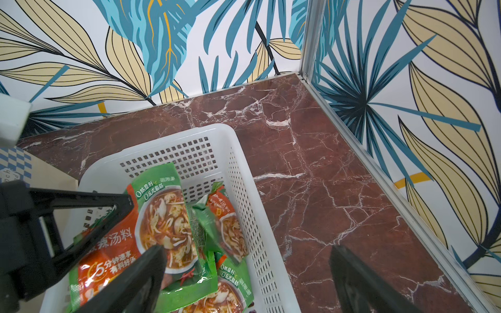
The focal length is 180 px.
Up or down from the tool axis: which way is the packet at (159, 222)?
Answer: It's down.
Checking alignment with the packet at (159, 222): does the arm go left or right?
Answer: Looks like left.
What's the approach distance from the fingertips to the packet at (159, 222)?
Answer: 7.6 cm.
